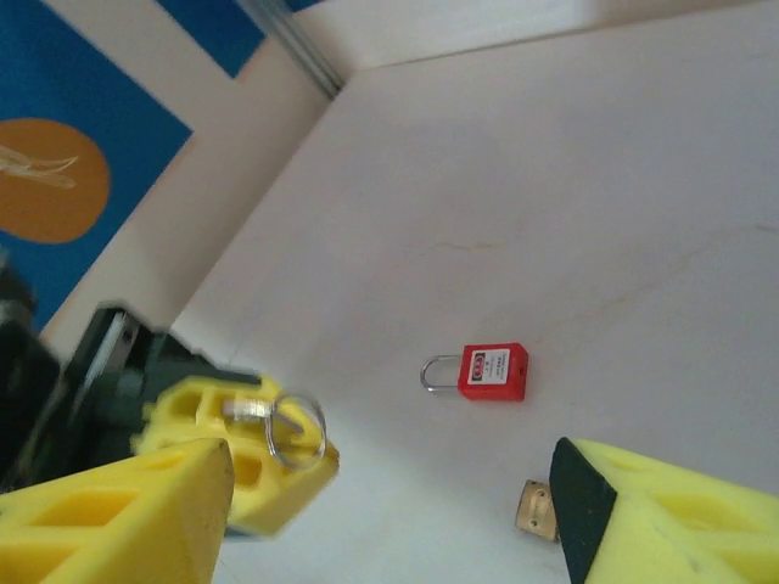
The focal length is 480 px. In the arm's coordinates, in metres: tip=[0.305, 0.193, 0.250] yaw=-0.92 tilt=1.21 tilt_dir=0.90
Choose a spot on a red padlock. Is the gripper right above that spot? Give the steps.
Red padlock: at (493, 370)
Where the gripper would land: below the image
Offset right in the image ≈ -0.055 m
Offset up in the image ≈ 0.139 m
Image right, in the arm's axes = (cos(yaw), sin(yaw)) = (cos(-0.92), sin(-0.92)) = (0.606, -0.796)
Image up, in the arm's axes = (-sin(yaw), cos(yaw)) = (0.796, 0.606)
Move = offset right · image right + offset up · image up = -0.055 · (0.606, -0.796) + 0.139 · (0.796, 0.606) = (0.077, 0.128) m
Target = tip + move = (0.305, 0.193) + (0.077, 0.128) = (0.382, 0.321) m
Distance to move = √(0.077² + 0.128²) = 0.149 m
Lined up (within 0.02 m)? 0.149 ≥ 0.02, so no
